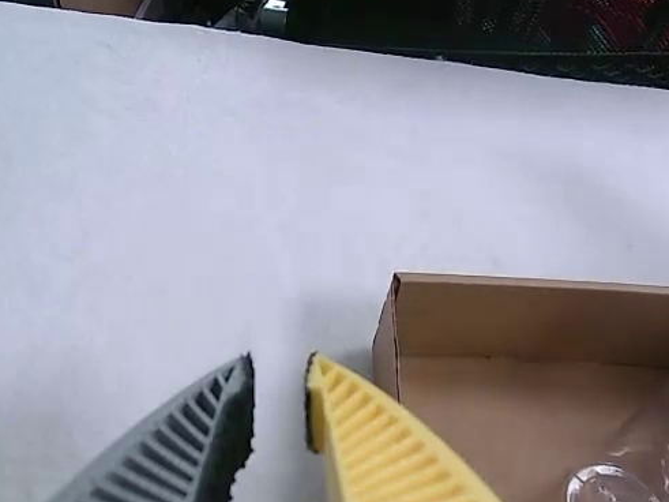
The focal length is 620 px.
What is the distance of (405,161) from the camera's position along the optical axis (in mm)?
381

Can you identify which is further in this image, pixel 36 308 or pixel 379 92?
pixel 379 92

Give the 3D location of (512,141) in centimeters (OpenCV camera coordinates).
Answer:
(11.5, -7.1, 40.9)

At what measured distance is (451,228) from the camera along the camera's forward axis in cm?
35.5

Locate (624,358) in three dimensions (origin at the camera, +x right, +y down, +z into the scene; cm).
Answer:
(13.7, 5.1, 30.5)

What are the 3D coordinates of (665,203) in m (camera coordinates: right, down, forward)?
(0.204, -0.029, 0.399)

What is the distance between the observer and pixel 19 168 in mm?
324

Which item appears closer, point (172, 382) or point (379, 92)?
point (172, 382)

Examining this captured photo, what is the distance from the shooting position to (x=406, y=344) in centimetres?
28.7

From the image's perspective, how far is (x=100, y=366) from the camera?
26.6cm

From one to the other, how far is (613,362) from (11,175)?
321 millimetres

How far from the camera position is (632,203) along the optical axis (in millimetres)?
395

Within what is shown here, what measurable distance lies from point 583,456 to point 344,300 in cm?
12.5

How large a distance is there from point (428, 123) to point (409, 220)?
8.7 cm

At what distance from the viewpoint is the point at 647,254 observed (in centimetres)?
36.9

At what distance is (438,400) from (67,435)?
160 millimetres

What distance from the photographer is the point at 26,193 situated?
12.40 inches

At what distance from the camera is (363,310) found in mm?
307

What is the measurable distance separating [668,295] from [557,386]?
0.064 meters

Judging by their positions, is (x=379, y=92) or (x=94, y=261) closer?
(x=94, y=261)

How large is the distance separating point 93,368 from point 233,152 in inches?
6.02
